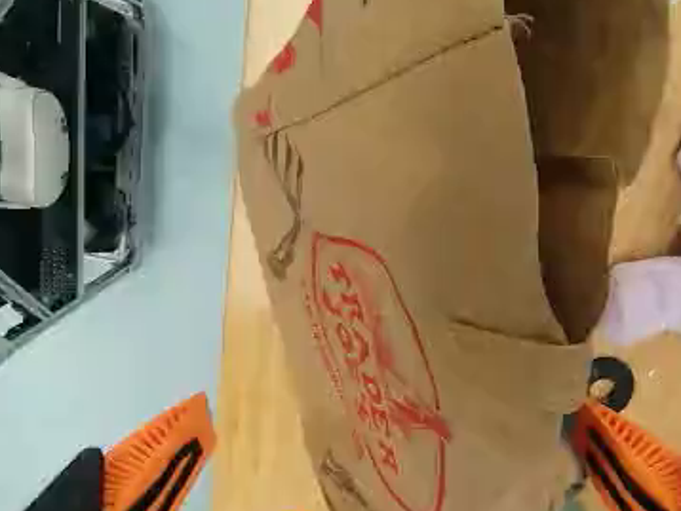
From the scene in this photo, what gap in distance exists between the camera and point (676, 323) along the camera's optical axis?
38.4 centimetres

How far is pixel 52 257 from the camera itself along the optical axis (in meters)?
0.85

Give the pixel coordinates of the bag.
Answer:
[468, 217]

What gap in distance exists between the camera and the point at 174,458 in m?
0.15

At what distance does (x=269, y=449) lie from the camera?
0.51 metres

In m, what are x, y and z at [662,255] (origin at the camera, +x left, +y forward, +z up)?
(-0.323, 0.428, 0.001)

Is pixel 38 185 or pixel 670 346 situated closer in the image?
pixel 670 346

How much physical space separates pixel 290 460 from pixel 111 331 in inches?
35.62

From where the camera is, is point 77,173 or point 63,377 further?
point 63,377

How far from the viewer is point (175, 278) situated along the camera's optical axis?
1199mm

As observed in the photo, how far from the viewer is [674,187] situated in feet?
1.35

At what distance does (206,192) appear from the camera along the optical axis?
1143mm

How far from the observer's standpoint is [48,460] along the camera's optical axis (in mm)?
1366

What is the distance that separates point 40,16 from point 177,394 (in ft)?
2.99

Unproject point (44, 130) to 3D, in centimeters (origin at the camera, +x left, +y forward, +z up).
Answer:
(41.4, 71.6, 17.2)

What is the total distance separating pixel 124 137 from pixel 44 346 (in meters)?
0.63

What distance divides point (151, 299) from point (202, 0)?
69.0cm

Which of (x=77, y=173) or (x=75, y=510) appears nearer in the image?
(x=75, y=510)
